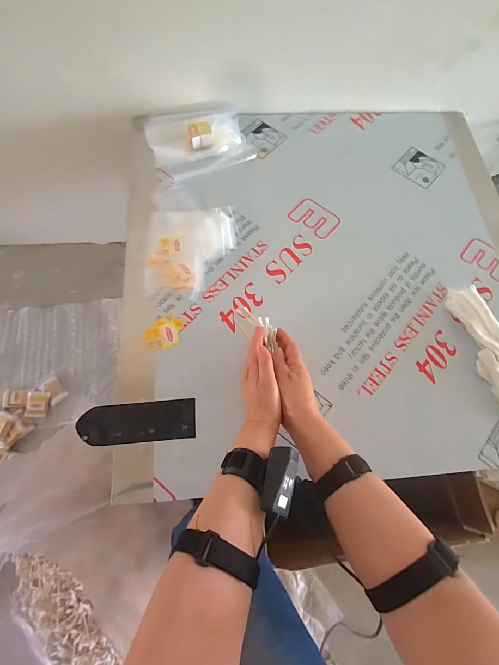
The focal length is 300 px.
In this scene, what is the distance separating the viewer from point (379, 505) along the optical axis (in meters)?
0.331

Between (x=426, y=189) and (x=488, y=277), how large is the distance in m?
0.228

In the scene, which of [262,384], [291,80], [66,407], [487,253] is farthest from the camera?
[66,407]

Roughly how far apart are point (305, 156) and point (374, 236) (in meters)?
0.245

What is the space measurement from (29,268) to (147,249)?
74.8 cm

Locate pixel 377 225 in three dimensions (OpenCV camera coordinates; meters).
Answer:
(0.258, -0.217, 0.614)

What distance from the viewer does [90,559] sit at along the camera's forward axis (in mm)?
563

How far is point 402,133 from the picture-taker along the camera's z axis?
2.306 feet

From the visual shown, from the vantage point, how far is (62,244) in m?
1.065

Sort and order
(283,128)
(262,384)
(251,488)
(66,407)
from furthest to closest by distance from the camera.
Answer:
(66,407) > (283,128) > (262,384) > (251,488)

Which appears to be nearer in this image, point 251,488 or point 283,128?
point 251,488

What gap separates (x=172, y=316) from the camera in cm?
53.4

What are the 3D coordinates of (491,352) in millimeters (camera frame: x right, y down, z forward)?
(407, 34, 513)

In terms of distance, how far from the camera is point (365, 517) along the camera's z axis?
13.07 inches

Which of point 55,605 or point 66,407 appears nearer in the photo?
point 55,605

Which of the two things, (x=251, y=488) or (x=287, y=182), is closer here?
(x=251, y=488)

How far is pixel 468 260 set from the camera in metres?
0.598

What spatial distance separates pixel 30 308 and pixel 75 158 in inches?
19.05

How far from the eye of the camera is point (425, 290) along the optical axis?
571 mm

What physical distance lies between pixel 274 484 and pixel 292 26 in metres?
0.950

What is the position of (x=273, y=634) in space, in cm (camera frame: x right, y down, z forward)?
(2.7, 34.1, 34.4)

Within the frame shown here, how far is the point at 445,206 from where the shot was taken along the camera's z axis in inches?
25.24

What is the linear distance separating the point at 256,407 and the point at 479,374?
40.1 cm
